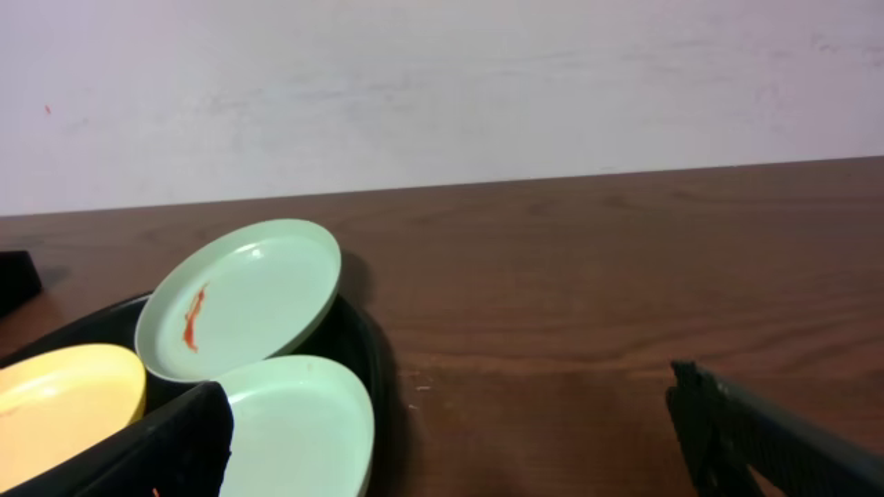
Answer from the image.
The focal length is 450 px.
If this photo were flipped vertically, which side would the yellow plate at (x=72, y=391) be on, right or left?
Left
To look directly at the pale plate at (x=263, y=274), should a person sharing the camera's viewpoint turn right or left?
Left
